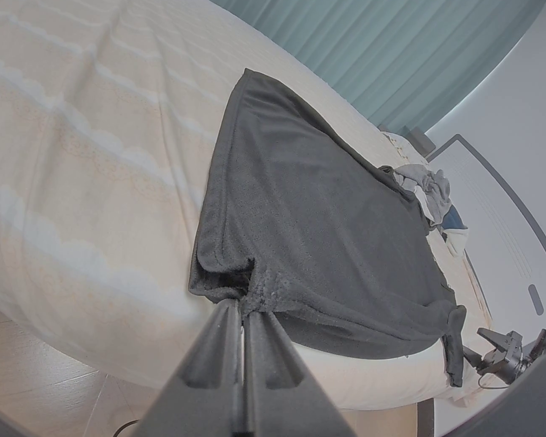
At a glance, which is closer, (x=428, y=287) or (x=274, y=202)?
(x=274, y=202)

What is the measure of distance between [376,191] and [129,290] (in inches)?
16.57

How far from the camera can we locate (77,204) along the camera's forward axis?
89 mm

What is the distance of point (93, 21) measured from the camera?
0.153m

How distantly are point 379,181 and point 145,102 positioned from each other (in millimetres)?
468

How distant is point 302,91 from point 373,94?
1.332 meters

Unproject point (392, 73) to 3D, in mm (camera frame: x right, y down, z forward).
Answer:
(948, -1054, 1354)

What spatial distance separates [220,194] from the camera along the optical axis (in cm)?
15.0

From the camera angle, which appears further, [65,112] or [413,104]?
[413,104]

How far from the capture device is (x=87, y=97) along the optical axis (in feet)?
0.375

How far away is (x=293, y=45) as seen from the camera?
1.267 metres

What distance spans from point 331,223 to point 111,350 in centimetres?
21.5

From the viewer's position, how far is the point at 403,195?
1.687ft

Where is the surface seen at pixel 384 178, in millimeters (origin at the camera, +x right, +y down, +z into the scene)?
(253, -84, 467)

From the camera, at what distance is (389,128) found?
171.1cm

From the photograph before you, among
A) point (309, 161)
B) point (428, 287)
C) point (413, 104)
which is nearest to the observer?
point (309, 161)

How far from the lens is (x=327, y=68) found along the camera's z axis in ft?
4.521

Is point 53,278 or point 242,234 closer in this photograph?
point 53,278

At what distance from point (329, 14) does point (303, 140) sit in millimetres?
1505

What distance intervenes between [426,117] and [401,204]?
174.7 cm

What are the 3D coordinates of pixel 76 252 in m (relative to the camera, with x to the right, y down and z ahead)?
(-0.095, 0.020, 0.083)

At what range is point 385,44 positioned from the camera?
1.198m

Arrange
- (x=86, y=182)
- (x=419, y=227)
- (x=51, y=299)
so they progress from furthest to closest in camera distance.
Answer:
(x=419, y=227)
(x=86, y=182)
(x=51, y=299)
